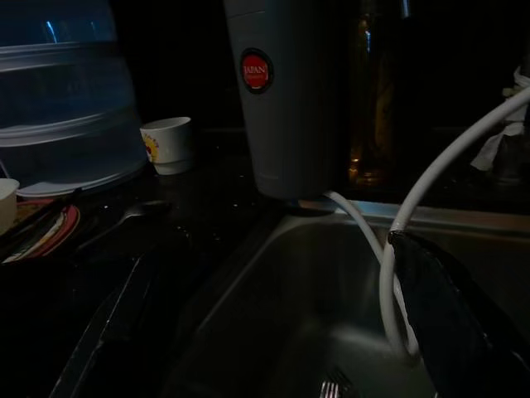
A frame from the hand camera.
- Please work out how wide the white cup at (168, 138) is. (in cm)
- 7.5 cm.
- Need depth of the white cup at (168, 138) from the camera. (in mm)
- 541 mm.
